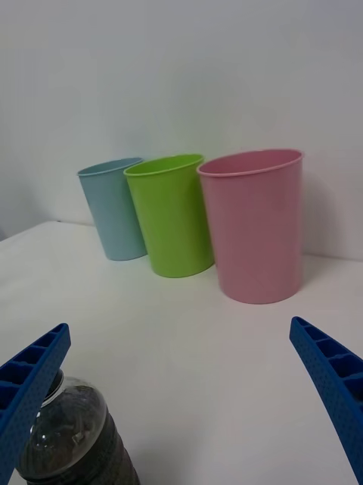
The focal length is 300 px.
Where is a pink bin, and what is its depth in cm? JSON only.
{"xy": [253, 214], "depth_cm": 42.2}
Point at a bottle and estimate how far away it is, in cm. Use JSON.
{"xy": [73, 432], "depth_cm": 19.8}
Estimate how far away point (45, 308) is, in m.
0.60
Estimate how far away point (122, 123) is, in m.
0.74
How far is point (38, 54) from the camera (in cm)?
80.8
